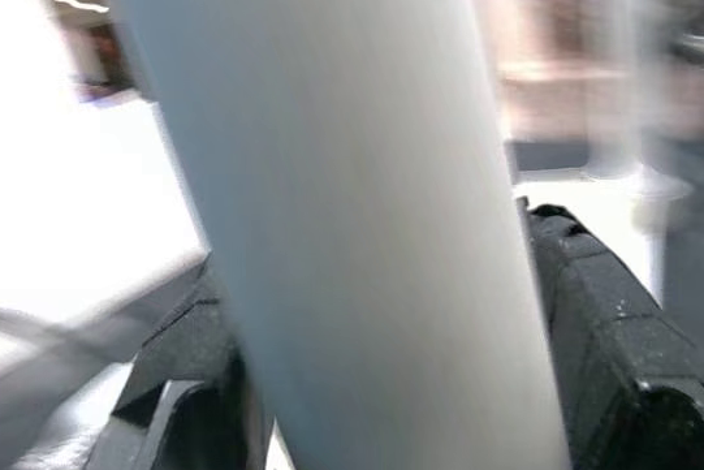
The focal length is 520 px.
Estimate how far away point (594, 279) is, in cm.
7.0
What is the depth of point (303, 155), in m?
0.052
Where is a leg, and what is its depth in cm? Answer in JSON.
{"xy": [337, 186], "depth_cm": 5.2}
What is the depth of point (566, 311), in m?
0.071
